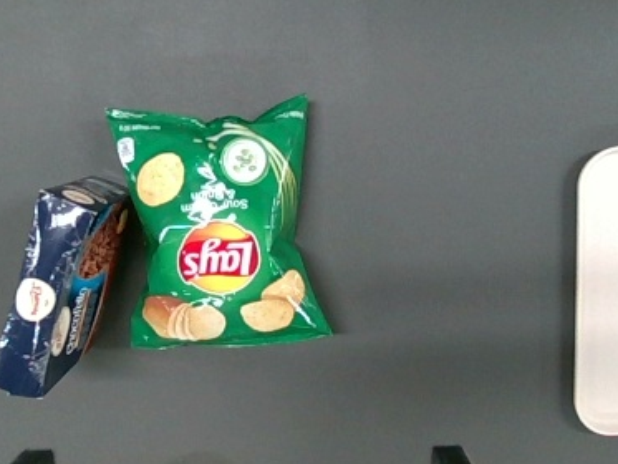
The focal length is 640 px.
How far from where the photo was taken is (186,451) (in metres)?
0.58

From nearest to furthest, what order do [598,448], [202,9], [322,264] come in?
1. [202,9]
2. [322,264]
3. [598,448]

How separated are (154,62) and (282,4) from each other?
113 mm

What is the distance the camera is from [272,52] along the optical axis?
520mm

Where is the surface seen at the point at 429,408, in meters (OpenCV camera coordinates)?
(0.108, 0.159, 0.579)

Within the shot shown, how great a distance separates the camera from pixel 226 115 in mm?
528

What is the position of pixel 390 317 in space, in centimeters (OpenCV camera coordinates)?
(7.0, 7.5, 56.3)

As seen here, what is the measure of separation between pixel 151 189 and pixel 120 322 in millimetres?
139

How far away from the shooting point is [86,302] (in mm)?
484

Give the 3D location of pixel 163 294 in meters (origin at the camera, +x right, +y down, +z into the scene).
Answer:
(-0.114, 0.049, 0.498)

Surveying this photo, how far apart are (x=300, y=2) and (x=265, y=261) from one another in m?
0.21

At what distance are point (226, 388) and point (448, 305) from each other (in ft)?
0.69

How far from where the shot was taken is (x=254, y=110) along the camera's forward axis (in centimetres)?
52.9

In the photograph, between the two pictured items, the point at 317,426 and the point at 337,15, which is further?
the point at 317,426

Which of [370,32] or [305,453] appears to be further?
[305,453]

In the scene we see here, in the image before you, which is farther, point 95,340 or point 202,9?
point 95,340

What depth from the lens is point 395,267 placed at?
0.56 metres

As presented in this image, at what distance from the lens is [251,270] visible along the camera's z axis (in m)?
0.50

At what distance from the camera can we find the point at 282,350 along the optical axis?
22.28 inches

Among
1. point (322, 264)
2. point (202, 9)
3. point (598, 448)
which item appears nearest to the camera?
point (202, 9)

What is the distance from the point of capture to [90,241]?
0.45 m

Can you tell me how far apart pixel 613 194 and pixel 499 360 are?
6.73 inches

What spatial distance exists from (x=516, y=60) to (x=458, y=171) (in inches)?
3.94
